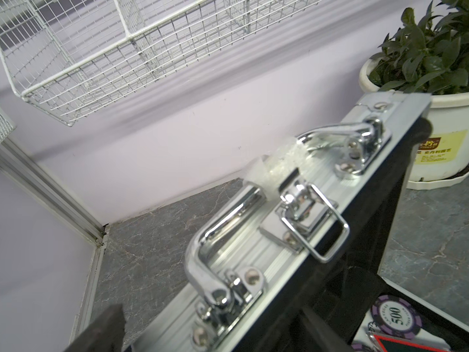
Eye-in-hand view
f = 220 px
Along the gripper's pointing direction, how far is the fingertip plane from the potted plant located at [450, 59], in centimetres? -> 19.4 cm
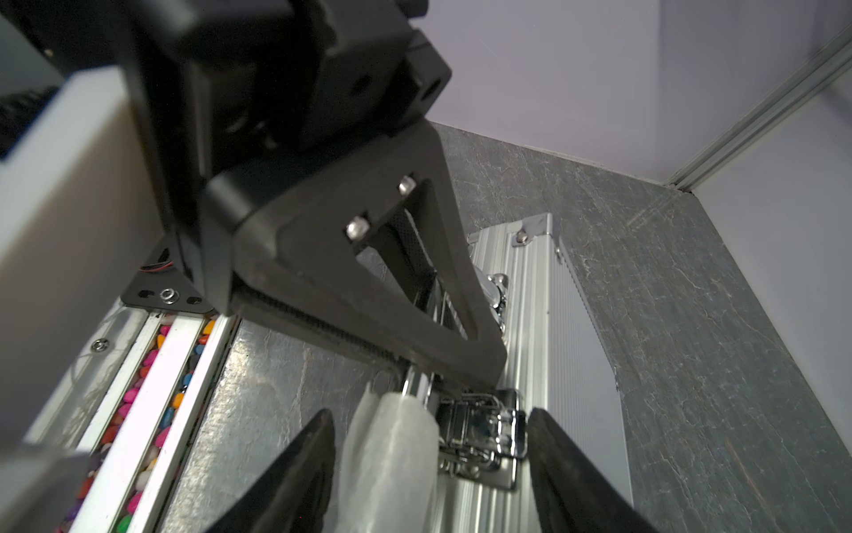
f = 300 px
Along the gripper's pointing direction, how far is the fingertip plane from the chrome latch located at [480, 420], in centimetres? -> 0.5 cm
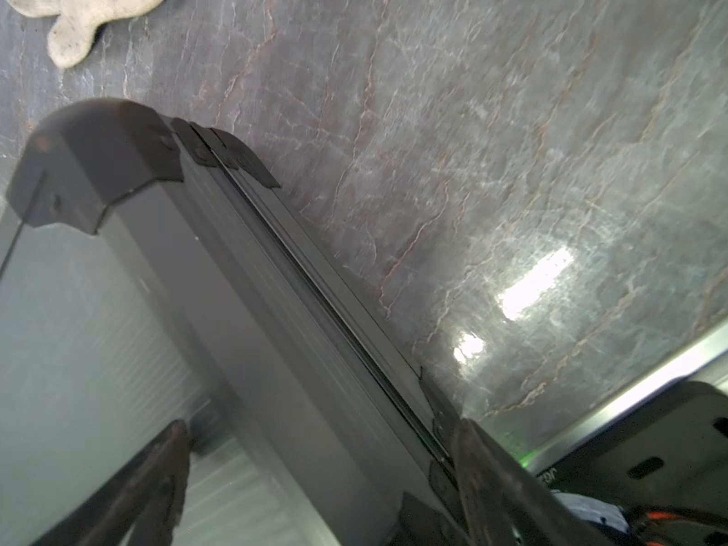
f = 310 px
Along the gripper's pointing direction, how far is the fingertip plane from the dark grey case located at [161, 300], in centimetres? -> 1.3 cm
